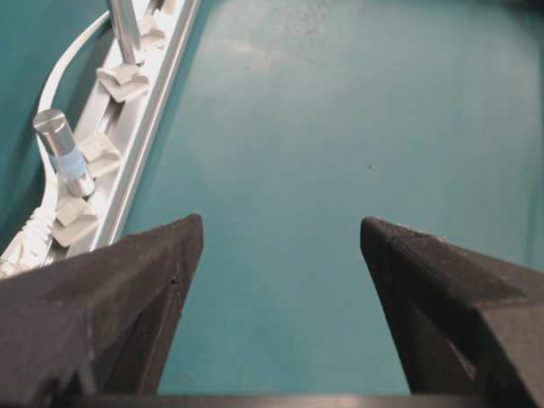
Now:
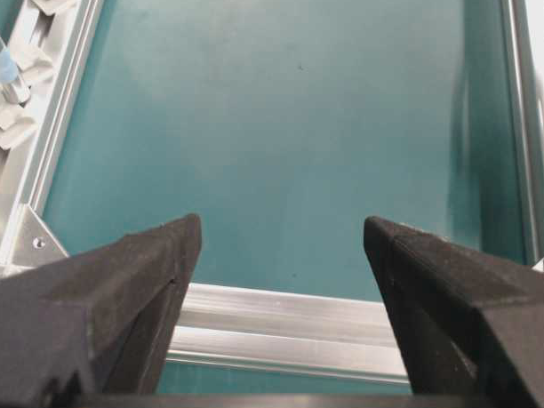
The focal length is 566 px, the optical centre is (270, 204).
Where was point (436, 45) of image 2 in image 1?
[516, 152]
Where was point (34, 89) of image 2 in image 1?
[99, 181]
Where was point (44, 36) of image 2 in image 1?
[112, 120]
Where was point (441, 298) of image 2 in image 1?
on the gripper
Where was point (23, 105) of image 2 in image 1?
[86, 199]
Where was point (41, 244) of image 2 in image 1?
hidden
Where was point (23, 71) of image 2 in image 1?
[89, 162]
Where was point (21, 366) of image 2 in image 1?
on the gripper
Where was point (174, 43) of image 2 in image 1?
[242, 132]
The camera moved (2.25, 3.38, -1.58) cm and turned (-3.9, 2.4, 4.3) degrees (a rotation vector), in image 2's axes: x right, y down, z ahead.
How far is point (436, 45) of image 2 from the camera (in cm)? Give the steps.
Match in image 1: (516, 152)
Lens distortion: small
Without the rotation = (516, 152) rotated by (3.9, -2.4, -4.3) degrees = (485, 97)
Shift in y = 97 - 45 = 52 px
Pixels from centre = 97 - 204 = -107 px
Depth = (focal length × move down - pixels from centre × move ahead) / shift = (566 × 3.38 - (-107) × (-1.58)) / 52 = (1913.08 - 169.06) / 52 = 1744.02 / 52 = 33.5 cm
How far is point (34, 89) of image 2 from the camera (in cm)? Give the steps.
Match in image 1: (99, 181)
Lens distortion: small
Without the rotation = (99, 181) rotated by (3.9, -2.4, -4.3) degrees = (69, 156)
Shift in y = 156 - 89 = 67 px
Pixels from centre = 156 - 204 = -48 px
Depth = (focal length × move down - pixels from centre × move ahead) / shift = (566 × 3.38 - (-48) × (-1.58)) / 67 = (1913.08 - 75.84) / 67 = 1837.24 / 67 = 27.4 cm
